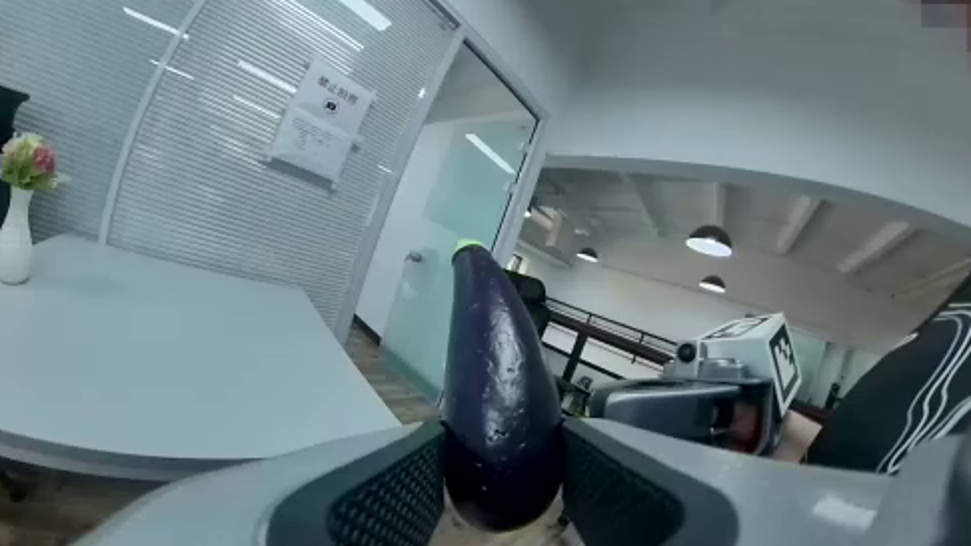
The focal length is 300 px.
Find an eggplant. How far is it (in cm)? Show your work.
Location: (498, 387)
Edge pixels: (443, 389), (553, 385)
Apparent size = sqrt((553 - 443)**2 + (389 - 385)**2) = 110 px
Actual size ~ 3.8 cm
Distance = focal length * actual size / apparent size = 300 * 3.8 / 110 = 10.4 cm
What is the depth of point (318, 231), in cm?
124.5
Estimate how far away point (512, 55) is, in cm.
179.5
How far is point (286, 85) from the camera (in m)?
0.963
